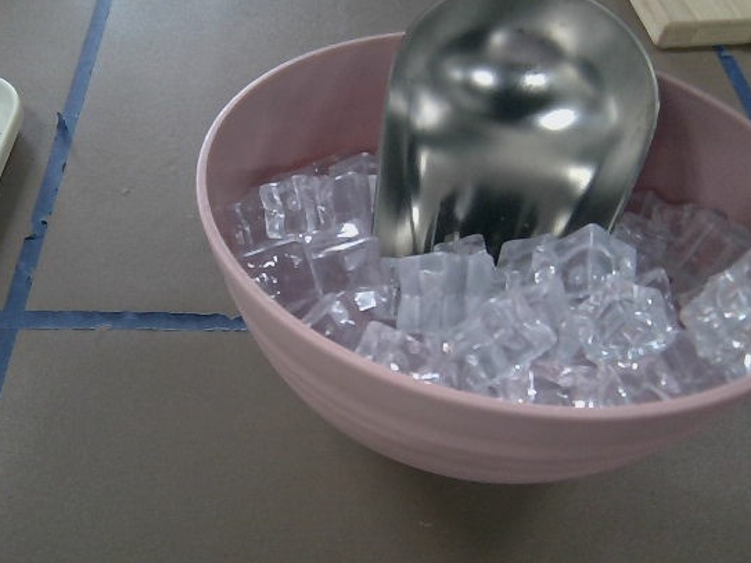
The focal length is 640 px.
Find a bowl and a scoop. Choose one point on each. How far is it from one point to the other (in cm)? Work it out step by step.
Bowl: at (315, 108), depth: about 26.8 cm
Scoop: at (481, 136), depth: about 22.5 cm
Gap in the image plane: about 6.3 cm
Depth gap = 26.8 - 22.5 = 4.3 cm
Total distance = sqrt(gap in the image plane^2 + depth gap^2) = sqrt(6.3^2 + 4.3^2) = 7.6 cm
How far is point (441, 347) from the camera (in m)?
0.206
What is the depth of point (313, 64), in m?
0.257
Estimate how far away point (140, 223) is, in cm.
33.2
